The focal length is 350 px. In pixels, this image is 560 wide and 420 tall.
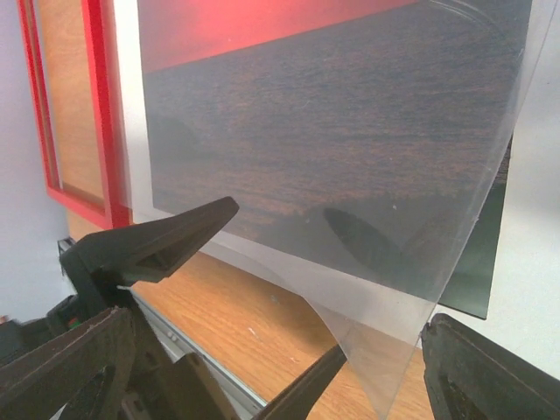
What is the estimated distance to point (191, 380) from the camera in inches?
7.22

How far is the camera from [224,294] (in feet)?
0.986

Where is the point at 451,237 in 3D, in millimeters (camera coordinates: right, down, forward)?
(79, 14, 155)

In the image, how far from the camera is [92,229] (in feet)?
1.784

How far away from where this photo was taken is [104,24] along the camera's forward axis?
0.376 m

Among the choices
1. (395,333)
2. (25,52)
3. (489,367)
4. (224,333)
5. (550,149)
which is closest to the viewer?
(489,367)

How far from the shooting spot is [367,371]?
0.202m

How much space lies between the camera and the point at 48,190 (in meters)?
0.650

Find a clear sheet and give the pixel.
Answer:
(420, 289)

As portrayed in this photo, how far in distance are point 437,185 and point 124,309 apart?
0.135 metres

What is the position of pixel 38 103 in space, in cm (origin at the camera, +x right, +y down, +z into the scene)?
(-42.8, -18.6, 60.8)

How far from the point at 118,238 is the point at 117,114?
0.271 meters

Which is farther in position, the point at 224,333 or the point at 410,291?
the point at 224,333

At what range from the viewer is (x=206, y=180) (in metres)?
0.288

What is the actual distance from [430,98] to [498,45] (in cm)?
3.0

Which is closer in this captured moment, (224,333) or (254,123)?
(254,123)

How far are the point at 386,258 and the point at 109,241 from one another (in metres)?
0.143

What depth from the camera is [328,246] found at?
20.7 cm
